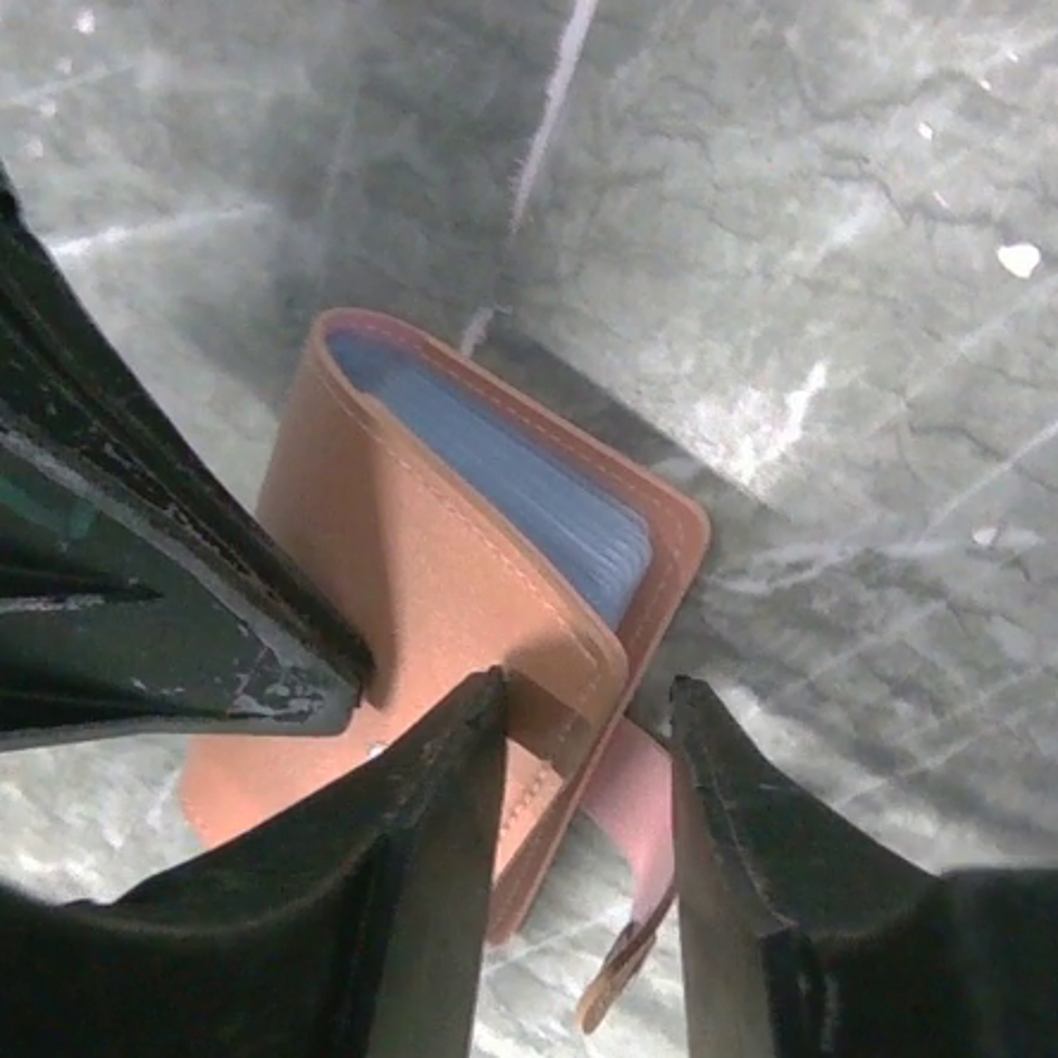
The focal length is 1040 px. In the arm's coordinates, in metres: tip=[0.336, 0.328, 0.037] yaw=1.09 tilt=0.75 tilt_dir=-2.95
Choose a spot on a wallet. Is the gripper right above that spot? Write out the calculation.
Wallet: pixel (496, 546)
Where the gripper would land: (584, 696)
Error right in the picture ≈ -0.012 m
Error up in the picture ≈ 0.022 m
Picture right, in the arm's axes = (cos(yaw), sin(yaw)) = (cos(1.09), sin(1.09)) = (0.462, 0.887)
Picture up, in the arm's axes = (-sin(yaw), cos(yaw)) = (-0.887, 0.462)
Move = error right * picture right + error up * picture up = -0.012 * (0.462, 0.887) + 0.022 * (-0.887, 0.462) = (-0.025, 0.000) m
Goal = tip + move = (0.336, 0.328) + (-0.025, 0.000) = (0.311, 0.328) m
Length of the move = sqrt((-0.025)^2 + 0.000^2) = 0.025 m
Lined up (within 0.02 m)? 0.025 >= 0.02, so no
